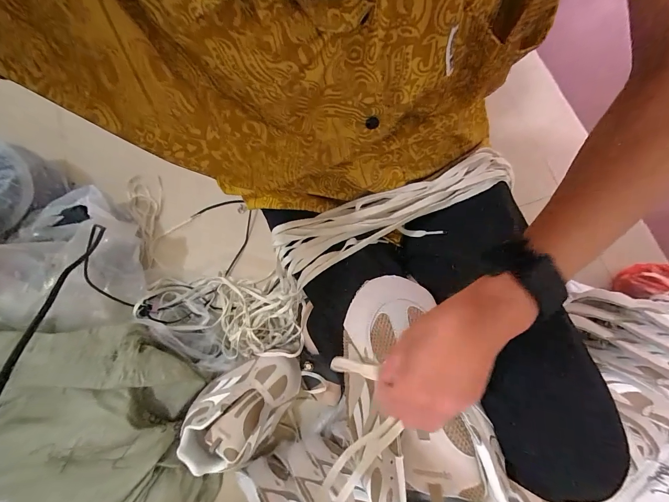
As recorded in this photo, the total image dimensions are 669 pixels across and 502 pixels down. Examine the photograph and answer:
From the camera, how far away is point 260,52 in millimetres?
197

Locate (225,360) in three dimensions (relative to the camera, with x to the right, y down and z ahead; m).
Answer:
(-0.235, 0.234, 0.657)

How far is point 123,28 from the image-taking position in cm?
16.2

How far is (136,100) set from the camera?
193 millimetres

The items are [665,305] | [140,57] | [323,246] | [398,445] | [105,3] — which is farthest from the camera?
[665,305]

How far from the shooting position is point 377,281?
13.06 inches

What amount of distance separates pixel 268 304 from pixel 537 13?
612 millimetres

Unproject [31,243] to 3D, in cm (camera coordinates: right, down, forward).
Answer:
(-58.9, -1.5, 59.6)

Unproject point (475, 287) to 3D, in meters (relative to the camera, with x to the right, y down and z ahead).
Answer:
(0.100, 0.026, 0.217)

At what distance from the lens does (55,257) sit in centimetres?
62.5

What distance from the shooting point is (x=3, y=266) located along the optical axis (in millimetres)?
613

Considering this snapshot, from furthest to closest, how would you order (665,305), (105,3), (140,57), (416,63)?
(665,305) > (416,63) > (140,57) > (105,3)

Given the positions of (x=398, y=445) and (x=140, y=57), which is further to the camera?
(x=398, y=445)

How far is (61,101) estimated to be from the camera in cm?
15.6

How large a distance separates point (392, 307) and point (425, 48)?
217 mm

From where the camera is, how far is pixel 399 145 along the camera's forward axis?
30.9 cm

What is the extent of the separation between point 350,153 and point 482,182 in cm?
16.5

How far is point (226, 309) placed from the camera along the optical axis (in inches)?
27.55

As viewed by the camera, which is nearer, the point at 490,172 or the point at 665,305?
the point at 490,172

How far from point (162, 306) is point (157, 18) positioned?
608 millimetres

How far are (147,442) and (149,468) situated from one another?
0.05 meters

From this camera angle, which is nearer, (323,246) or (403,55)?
(403,55)
